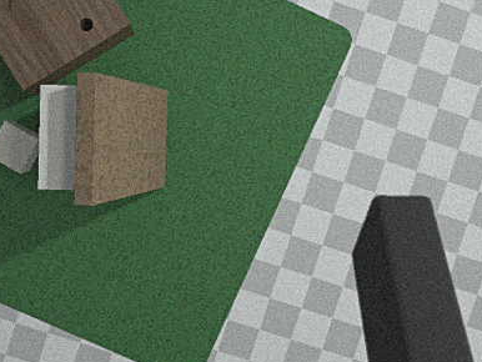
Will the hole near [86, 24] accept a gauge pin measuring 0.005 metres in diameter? yes
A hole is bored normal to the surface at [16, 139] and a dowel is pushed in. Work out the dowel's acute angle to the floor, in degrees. 90
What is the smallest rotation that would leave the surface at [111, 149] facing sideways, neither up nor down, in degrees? 18
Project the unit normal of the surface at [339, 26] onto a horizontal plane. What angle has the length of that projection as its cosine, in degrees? 87
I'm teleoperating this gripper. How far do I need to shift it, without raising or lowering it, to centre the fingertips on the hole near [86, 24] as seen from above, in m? 0.110
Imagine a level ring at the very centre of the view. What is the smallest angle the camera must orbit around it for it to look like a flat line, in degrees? 82
